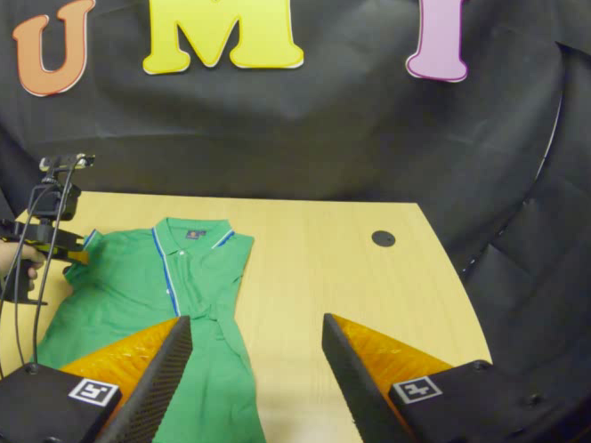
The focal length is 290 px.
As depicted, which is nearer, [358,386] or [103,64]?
[358,386]

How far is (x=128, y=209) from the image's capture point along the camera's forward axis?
0.639 metres

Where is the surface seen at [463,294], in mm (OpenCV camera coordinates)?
(336, 169, 482)

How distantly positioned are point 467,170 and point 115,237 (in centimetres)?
89.8

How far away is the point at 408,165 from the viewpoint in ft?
2.204

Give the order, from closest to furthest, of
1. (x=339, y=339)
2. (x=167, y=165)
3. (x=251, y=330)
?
(x=339, y=339)
(x=251, y=330)
(x=167, y=165)

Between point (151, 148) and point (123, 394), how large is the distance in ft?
2.220

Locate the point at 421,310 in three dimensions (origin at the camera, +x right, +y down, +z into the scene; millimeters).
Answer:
(229, 181, 458)

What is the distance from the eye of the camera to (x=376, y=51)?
0.478 m

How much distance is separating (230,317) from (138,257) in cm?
24.3

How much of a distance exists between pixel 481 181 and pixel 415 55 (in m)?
0.442

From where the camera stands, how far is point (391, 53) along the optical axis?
479 mm

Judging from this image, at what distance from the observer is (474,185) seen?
0.704 meters

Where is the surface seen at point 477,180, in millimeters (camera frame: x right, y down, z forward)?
(525, -117, 691)

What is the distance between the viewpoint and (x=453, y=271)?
53.5 centimetres

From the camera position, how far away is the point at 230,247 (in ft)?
1.846

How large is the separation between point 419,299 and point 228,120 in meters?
0.570

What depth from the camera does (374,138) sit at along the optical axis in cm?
62.1

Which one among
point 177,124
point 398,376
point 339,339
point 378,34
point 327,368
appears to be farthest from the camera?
point 177,124

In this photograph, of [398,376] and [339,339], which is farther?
[339,339]

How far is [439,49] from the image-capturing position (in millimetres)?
458

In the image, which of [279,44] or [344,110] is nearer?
[279,44]

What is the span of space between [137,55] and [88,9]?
0.231 metres
